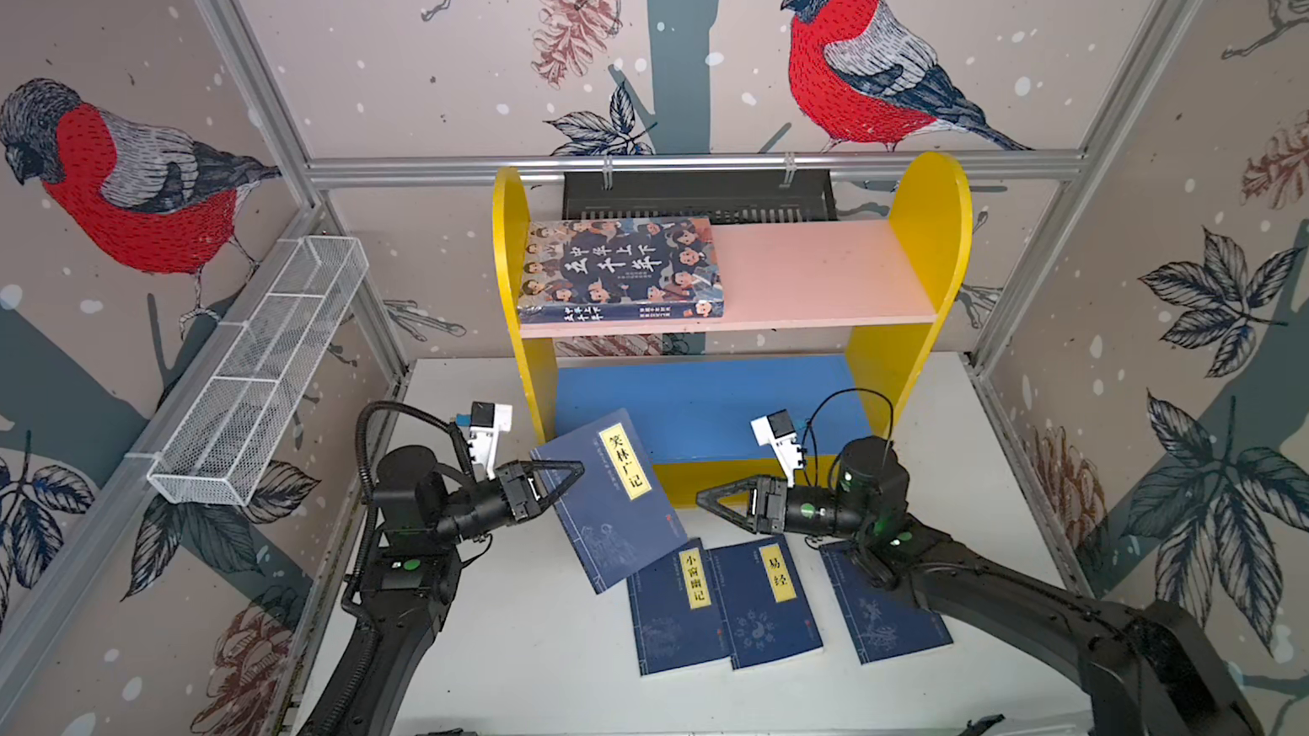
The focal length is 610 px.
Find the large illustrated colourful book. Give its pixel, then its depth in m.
(592, 269), 0.729 m
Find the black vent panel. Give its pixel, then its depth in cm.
(785, 200), 95.3 cm
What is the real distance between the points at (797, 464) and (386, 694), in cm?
48.5
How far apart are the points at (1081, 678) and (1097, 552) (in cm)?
60.4
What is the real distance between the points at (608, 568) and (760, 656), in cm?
28.5
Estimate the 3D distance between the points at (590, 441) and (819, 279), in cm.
35.2
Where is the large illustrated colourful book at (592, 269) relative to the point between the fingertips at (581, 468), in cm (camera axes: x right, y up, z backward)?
1.5, 23.7, 0.8
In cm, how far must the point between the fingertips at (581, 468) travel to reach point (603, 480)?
3.2
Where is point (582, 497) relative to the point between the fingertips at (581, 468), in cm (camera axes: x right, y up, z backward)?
0.2, -3.3, 0.9
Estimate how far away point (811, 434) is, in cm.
73.5
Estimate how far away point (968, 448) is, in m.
1.10
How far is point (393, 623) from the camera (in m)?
0.53
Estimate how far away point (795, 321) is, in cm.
71.5
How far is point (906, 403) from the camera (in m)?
0.85
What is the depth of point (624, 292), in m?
0.70
